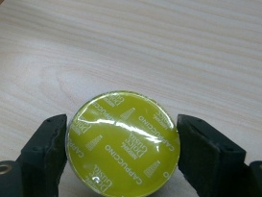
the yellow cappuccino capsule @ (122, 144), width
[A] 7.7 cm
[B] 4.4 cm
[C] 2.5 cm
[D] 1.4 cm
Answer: B
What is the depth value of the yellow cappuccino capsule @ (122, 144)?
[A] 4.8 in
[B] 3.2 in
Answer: B
